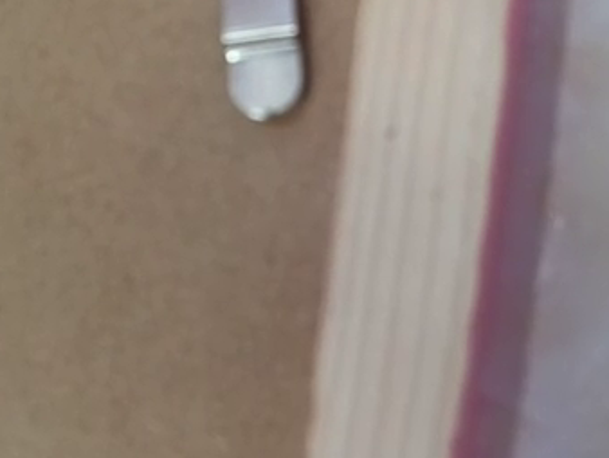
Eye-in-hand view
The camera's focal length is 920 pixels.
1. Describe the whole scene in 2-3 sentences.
A plain brown board fills the left side, with a rounded silvery metal tab coming in from the top edge. To its right a pale, wood-like strip with lengthwise grooves runs at a slight slant, bordered by a dark pink or purplish band. Beyond that is a greyish-lilac surface, and the whole shot is out of focus.
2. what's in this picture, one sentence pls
A blurry close-up of a brown board with a small metal clip at the top, next to a pale grooved wooden-looking strip with a dark pink edge.
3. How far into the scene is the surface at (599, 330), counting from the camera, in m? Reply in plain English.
The camera is 0.098 m from the surface at (599, 330).
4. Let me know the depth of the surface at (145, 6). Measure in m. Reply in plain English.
The surface at (145, 6) sits about 0.114 m away.
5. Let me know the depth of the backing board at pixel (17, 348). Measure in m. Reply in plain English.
I'd say 0.112 m.
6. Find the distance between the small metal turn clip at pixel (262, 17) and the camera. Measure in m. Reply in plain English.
Estimated at 0.109 m.
